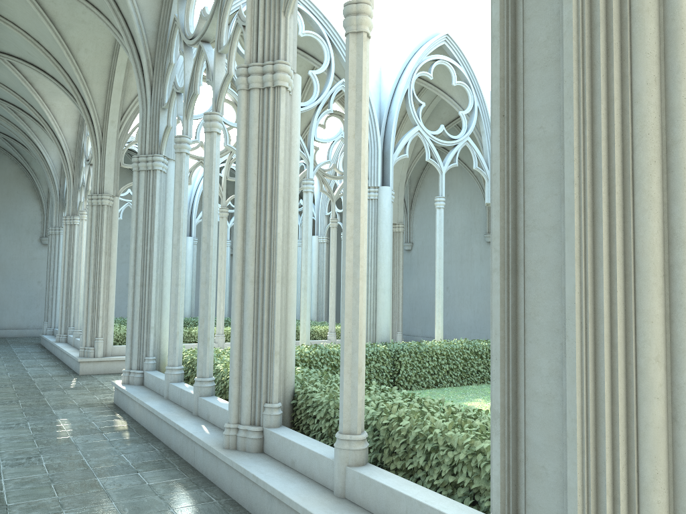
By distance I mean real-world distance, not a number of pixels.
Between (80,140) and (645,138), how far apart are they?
17640 millimetres

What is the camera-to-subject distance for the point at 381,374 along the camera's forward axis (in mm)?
11511

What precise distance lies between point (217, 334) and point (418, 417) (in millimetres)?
11310

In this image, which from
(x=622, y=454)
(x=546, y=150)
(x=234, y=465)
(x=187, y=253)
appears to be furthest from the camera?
(x=187, y=253)

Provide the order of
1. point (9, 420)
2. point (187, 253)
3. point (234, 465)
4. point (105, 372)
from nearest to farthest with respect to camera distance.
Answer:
1. point (234, 465)
2. point (9, 420)
3. point (105, 372)
4. point (187, 253)

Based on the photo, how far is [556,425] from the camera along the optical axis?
256cm

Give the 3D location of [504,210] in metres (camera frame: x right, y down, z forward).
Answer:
(0.76, -0.22, 2.80)

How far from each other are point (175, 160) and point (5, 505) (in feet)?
16.1

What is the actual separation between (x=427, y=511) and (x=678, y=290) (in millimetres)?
1973

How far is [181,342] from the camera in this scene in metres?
8.36

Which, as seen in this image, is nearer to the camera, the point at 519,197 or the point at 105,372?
the point at 519,197

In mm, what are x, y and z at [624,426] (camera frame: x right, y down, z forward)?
(1120, 677, 2367)

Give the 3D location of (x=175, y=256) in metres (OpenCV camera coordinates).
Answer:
(-2.35, 0.00, 8.36)

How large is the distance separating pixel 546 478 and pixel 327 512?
73.6 inches

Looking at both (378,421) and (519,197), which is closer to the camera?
(519,197)

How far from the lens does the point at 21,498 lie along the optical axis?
5170mm

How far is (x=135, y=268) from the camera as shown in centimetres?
966

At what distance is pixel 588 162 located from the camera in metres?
2.45

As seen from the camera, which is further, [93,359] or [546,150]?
[93,359]

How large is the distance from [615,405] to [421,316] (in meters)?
21.3

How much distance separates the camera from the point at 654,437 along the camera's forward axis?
233cm

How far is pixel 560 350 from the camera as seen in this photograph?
2.56 m

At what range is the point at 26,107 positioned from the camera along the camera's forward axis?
17.2m
